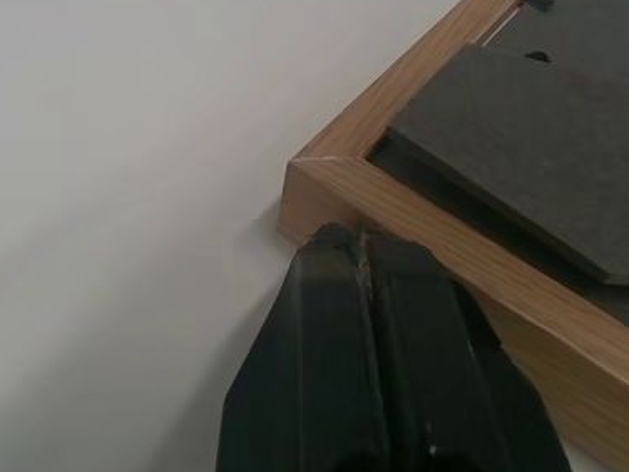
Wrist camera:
Question: What's the camera depth reading for the spot at (345, 298)? Round it. Reply in plain English.
Answer: Looks like 7 centimeters.

Question: What distance separates the spot at (353, 273) from the camera? Round it. Reply in plain English.
Answer: Estimated at 8 centimeters.

Question: Which is farther from the spot the photo was taken from, the spot at (256, 194) or the spot at (490, 263)? Reply in plain English.
Answer: The spot at (256, 194) lies farther out.

Question: Quick one: depth of the spot at (251, 143)? Round it. Reply in plain English.
Answer: It's 14 centimeters away.

